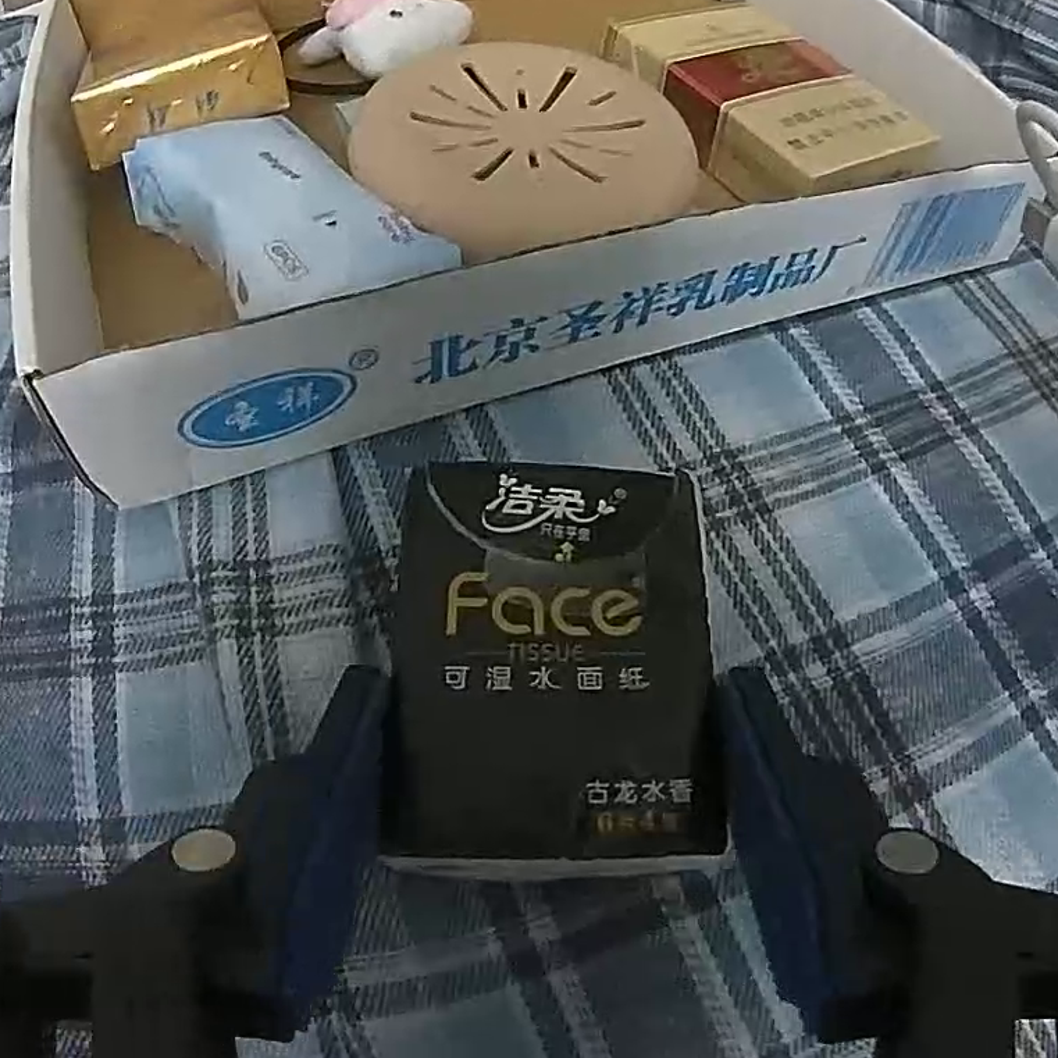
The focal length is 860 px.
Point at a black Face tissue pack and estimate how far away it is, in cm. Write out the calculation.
Pixel: (551, 743)
Edge pixels: (395, 670), (711, 670)
Span in the image = 711 - 395 = 316 px
True span ≈ 4.5 cm
Depth = focal length * true span / span in the image = 860 * 4.5 / 316 = 12.2 cm
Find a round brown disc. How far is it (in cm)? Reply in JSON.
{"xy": [503, 146], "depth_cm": 18.1}
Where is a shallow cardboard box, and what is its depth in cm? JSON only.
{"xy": [164, 398], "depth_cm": 12.7}
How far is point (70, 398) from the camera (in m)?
0.12
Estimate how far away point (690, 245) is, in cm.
15.1
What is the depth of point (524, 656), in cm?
11.8
